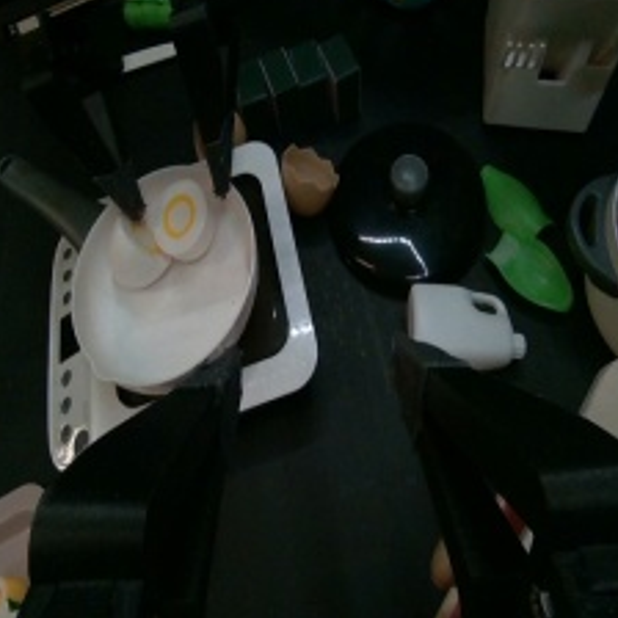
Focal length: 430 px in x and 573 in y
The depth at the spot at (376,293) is 29.6 cm.
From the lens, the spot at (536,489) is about 7.4 cm away.
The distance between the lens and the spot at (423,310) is 26.1 cm.
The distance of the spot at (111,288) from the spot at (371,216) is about 17.2 cm.
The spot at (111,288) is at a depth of 26.1 cm.
